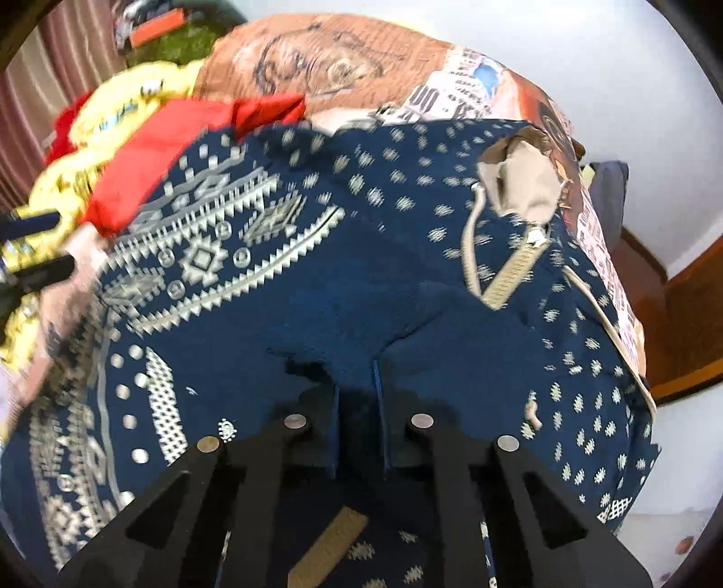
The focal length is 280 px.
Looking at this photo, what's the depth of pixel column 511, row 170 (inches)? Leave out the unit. 8.2
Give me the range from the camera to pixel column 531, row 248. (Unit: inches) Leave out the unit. 6.1
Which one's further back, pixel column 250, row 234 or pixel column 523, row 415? pixel column 250, row 234
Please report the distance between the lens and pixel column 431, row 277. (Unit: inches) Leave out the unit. 6.1
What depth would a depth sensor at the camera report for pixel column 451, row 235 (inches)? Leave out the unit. 6.7
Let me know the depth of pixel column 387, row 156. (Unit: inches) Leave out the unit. 7.4
